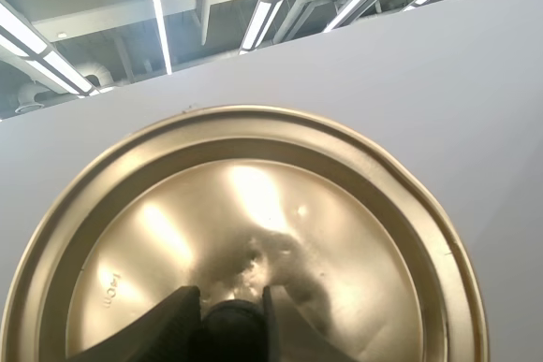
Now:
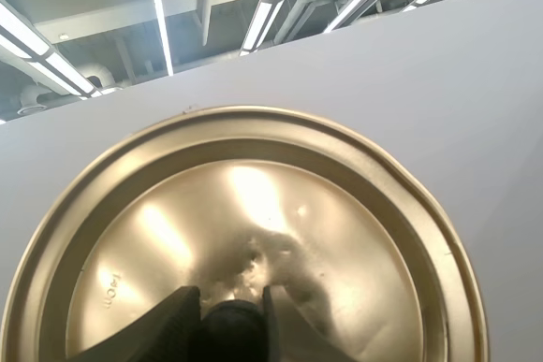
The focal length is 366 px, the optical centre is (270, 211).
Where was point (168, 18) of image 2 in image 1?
[166, 17]
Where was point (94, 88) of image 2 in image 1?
[92, 87]
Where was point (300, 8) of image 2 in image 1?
[299, 8]
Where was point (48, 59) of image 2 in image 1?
[45, 57]
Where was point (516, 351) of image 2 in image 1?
[515, 351]
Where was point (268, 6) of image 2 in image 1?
[267, 5]
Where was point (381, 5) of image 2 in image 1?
[380, 5]
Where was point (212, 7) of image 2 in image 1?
[212, 6]
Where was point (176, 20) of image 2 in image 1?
[175, 19]
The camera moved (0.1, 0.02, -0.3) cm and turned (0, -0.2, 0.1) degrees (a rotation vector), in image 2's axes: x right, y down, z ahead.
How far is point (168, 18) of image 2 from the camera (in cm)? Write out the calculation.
Match in image 1: (166, 17)
Lens distortion: small
With the camera's turn undone = (166, 17) rotated by (0, 0.2, -0.1) degrees = (167, 17)
Disparity in x = 167 − 168 = -1 px, too small to triangulate
Depth by eye ≈ 268.8 cm
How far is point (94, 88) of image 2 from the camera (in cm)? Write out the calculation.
Match in image 1: (92, 87)
Lens distortion: small
With the camera's turn undone = (92, 87) rotated by (0, 0.2, -0.1) degrees = (93, 88)
Disparity in x = 93 − 94 = -1 px, too small to triangulate
Depth by eye ≈ 264.9 cm
